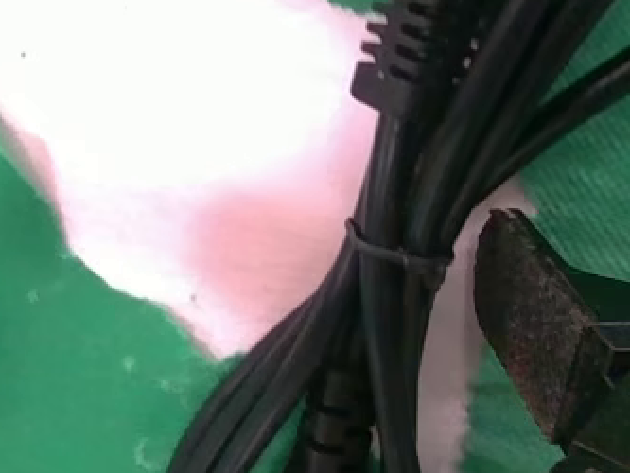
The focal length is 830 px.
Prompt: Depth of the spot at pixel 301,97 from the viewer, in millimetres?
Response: 172

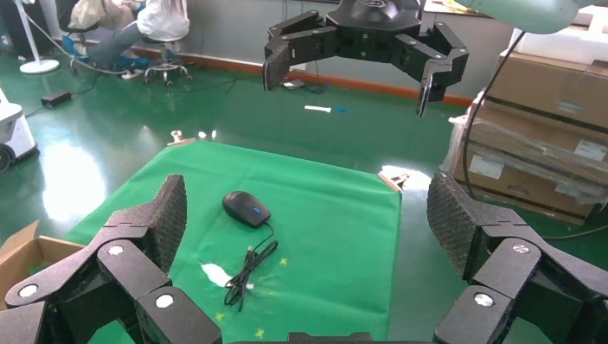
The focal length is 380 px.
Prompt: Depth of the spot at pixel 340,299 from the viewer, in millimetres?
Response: 605

